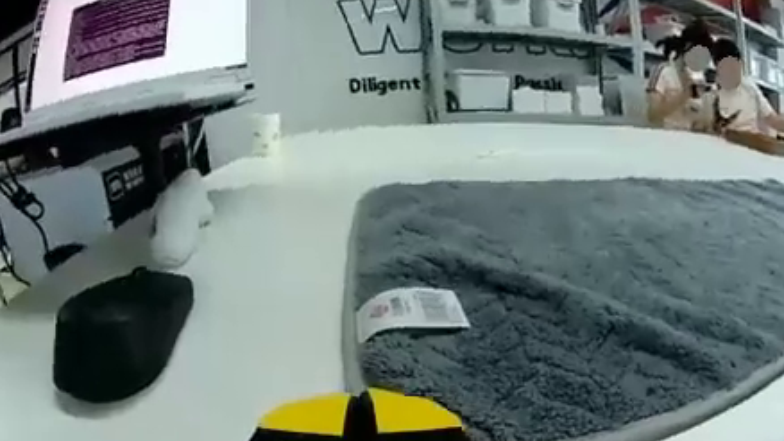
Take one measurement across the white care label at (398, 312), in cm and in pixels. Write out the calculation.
True size ≈ 5.0 cm
Opposite edges: (357, 318), (460, 304)
Apparent size = √((460 − 357)² + (318 − 304)²) = 104 px
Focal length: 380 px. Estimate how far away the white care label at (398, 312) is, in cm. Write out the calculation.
Depth = focal length × true size ÷ apparent size = 380 × 5.0 ÷ 104 = 18.3 cm
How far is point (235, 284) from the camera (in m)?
0.226
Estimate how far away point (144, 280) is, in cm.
17.9
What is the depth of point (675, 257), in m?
0.188
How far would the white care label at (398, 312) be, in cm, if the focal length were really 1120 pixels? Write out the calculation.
Depth = focal length × true size ÷ apparent size = 1120 × 5.0 ÷ 104 = 53.8 cm
